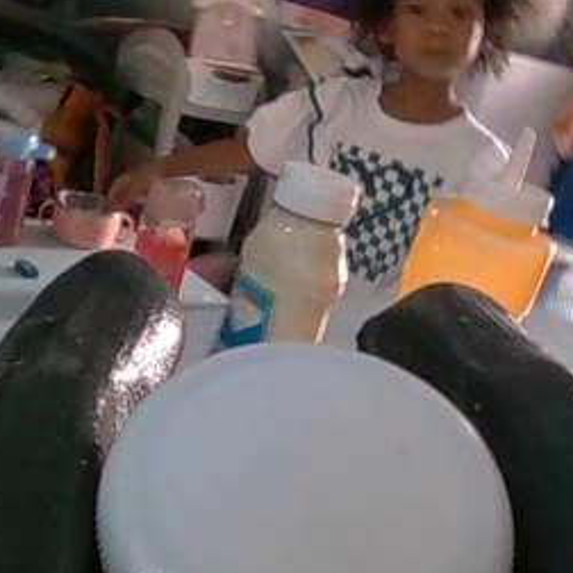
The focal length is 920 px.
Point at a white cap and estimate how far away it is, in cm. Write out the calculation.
Location: (305, 553)
Endpoints: (103, 567), (510, 567)
Size in pixels = 510 - 103 = 407 px
Actual size ≈ 2.8 cm
Depth = focal length × actual size / size in pixels = 920 × 2.8 / 407 = 6.3 cm
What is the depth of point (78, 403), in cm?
6.8
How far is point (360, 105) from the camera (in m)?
1.238
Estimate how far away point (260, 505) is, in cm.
6.3
